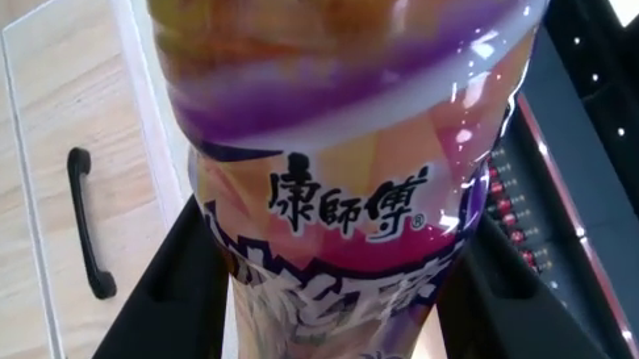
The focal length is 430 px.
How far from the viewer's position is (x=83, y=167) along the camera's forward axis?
1.185ft

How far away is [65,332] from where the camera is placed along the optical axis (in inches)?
13.75

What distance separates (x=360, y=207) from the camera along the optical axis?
7.1cm

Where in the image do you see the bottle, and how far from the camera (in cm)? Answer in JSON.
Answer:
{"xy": [351, 149], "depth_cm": 6.5}

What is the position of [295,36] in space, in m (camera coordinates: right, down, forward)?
(-0.003, -0.018, 0.056)

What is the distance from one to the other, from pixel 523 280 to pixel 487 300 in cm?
1.0

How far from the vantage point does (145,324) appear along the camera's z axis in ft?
0.243

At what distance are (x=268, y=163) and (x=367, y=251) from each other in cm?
2.4

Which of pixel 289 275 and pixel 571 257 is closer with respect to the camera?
pixel 289 275

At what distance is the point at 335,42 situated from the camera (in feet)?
0.181

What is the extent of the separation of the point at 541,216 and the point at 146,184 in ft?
7.605

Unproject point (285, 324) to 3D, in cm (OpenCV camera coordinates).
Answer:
(-0.7, 3.1, 9.1)

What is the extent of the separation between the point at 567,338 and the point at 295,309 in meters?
0.048

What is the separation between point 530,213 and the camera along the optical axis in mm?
2270

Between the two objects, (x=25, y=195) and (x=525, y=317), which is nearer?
(x=525, y=317)

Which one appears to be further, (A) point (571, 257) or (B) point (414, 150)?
(A) point (571, 257)

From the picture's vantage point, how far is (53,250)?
36.5 centimetres

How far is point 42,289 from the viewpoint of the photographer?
14.33 inches
